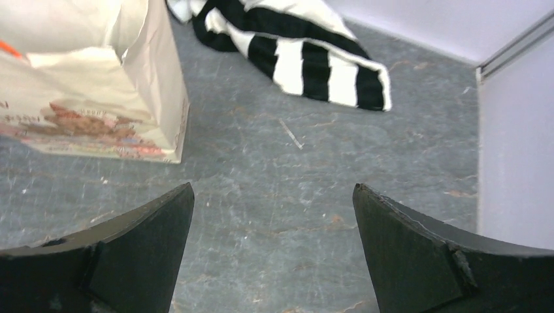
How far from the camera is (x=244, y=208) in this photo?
0.456m

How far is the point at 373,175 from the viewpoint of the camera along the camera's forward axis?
1.667 ft

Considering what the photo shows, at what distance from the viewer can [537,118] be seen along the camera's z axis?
0.501m

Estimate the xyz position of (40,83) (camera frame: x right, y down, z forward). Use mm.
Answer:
(-198, -62, 235)

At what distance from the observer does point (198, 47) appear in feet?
1.785

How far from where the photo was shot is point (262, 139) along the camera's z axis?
500mm

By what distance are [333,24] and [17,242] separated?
64.7cm

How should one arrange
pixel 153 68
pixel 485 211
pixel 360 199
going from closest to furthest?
pixel 360 199
pixel 153 68
pixel 485 211

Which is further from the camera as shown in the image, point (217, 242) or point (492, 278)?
point (217, 242)

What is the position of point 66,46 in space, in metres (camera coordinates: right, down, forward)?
(-0.265, -0.141, 0.355)

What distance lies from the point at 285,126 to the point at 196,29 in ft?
0.839

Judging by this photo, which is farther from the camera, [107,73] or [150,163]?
[150,163]

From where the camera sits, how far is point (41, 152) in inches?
17.23

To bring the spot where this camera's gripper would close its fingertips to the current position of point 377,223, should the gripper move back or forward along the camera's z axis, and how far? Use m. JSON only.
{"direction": "back", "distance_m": 0.036}

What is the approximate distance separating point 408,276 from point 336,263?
0.388m

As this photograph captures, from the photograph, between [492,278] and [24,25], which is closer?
[492,278]

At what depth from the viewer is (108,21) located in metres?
0.319

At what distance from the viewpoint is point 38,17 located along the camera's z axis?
31.3 centimetres

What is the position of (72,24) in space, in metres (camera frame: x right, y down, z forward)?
(-0.235, -0.154, 0.324)

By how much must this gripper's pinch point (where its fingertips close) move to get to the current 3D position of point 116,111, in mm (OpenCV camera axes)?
(-163, -64, 141)

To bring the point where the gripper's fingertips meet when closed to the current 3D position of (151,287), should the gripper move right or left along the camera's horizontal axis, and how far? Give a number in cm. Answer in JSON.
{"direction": "left", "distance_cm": 4.2}

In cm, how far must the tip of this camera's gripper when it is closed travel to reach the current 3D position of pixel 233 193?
32.2

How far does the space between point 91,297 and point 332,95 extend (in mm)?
522

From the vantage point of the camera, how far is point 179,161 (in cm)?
46.0

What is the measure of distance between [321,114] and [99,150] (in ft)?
1.222

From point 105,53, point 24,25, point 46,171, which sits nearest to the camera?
point 105,53

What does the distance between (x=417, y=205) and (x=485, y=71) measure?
0.388m
